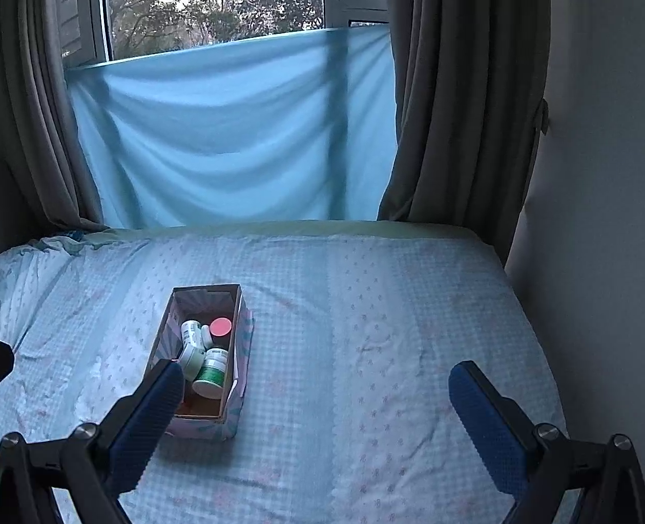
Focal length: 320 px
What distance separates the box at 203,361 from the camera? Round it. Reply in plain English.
It's 21 in away.

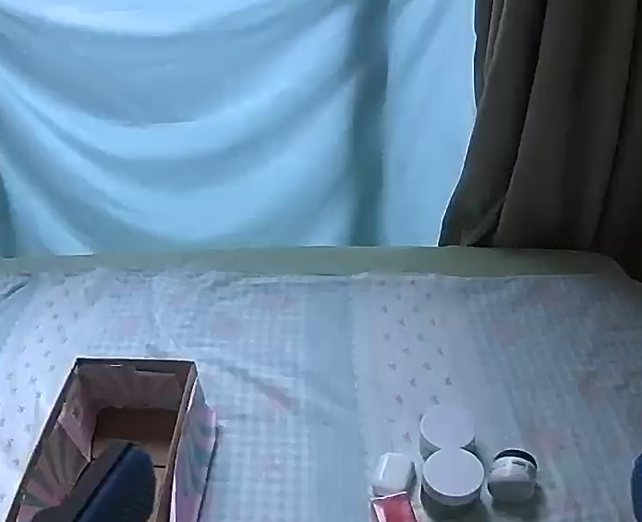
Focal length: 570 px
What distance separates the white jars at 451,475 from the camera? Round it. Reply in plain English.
It's 23 in away.

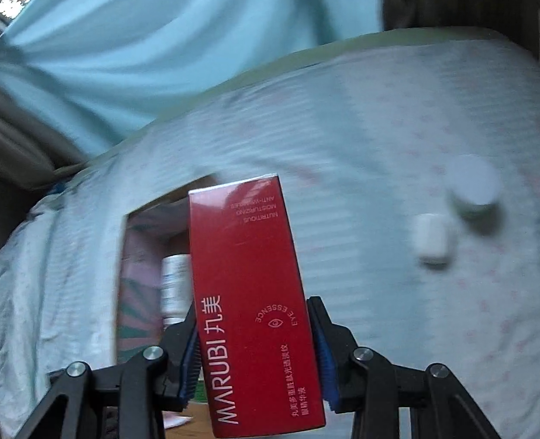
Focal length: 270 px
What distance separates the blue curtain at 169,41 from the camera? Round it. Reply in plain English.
It's 25 in away.

